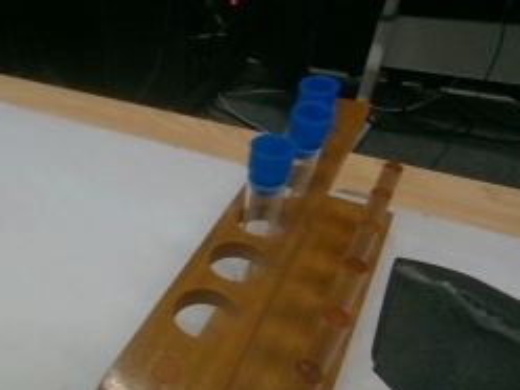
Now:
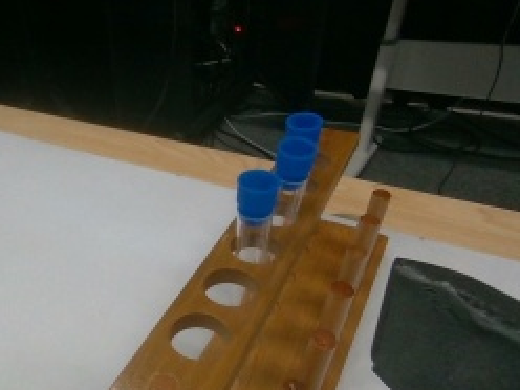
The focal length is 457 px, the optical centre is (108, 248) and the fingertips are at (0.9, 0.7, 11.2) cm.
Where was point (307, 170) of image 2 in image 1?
[322, 138]
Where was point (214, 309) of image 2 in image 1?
[221, 284]
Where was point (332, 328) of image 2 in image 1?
[342, 305]
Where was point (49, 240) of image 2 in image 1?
[41, 213]
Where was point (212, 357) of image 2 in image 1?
[220, 336]
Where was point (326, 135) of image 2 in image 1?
[337, 103]
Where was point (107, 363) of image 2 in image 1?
[103, 343]
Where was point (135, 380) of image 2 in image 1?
[137, 360]
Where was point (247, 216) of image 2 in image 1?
[259, 184]
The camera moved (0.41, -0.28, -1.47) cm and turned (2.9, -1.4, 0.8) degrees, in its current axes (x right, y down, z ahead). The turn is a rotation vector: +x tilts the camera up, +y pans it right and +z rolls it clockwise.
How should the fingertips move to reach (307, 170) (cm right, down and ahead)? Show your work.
In image 1: (322, 138)
Lens distortion: small
Corrected for the turn = (322, 138) rotated by (-2.9, 1.4, -0.8) degrees = (332, 158)
Disparity in x = 332 − 307 = 25 px
Pixels from centre = 332 − 108 = 224 px
Depth = (focal length × move right − pixels from centre × move ahead) ÷ disparity = (457 × 0.41 − 224 × (-1.47)) ÷ 25 = (187.37 − (-329.28)) ÷ 25 = 516.65 ÷ 25 = 20.7 cm
Right of the camera = (x − centre x) × depth ÷ focal length = (307 − 108) × 20.7 ÷ 457 = 9.0 cm
Down from the camera = (y − centre y) × depth ÷ focal length = (170 − 248) × 20.7 ÷ 457 = -3.5 cm
Offset = (right, down, depth) − fingertips = (9.0, -3.5, 20.7) − (0.9, 0.7, 11.2) = (8.1, -4.2, 9.5) cm
Would closing now pinch that exact spot? no
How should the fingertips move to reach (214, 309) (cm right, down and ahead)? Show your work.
In image 1: (221, 284)
Lens distortion: small
Corrected for the turn = (221, 284) rotated by (-2.9, 1.4, -0.8) degrees = (234, 306)
Disparity in x = 234 − 214 = 20 px
Pixels from centre = 234 − 108 = 126 px
Depth = (focal length × move right − pixels from centre × move ahead) ÷ disparity = (457 × 0.41 − 126 × (-1.47)) ÷ 20 = (187.37 − (-185.22)) ÷ 20 = 372.59 ÷ 20 = 18.6 cm
Right of the camera = (x − centre x) × depth ÷ focal length = (214 − 108) × 18.6 ÷ 457 = 4.3 cm
Down from the camera = (y − centre y) × depth ÷ focal length = (309 − 248) × 18.6 ÷ 457 = 2.5 cm
Offset = (right, down, depth) − fingertips = (4.3, 2.5, 18.6) − (0.9, 0.7, 11.2) = (3.4, 1.8, 7.4) cm
Would closing now pinch that exact spot? no
